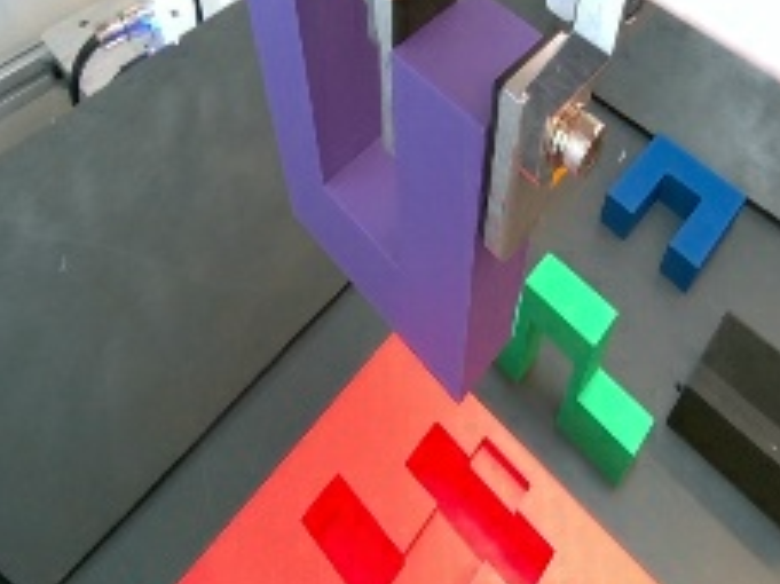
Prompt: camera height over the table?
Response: ~404 mm.

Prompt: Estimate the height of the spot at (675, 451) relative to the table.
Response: ~0 mm.

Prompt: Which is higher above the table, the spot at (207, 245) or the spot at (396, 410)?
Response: The spot at (207, 245).

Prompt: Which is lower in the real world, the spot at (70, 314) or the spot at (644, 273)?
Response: The spot at (644, 273).

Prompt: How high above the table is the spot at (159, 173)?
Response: ~120 mm.

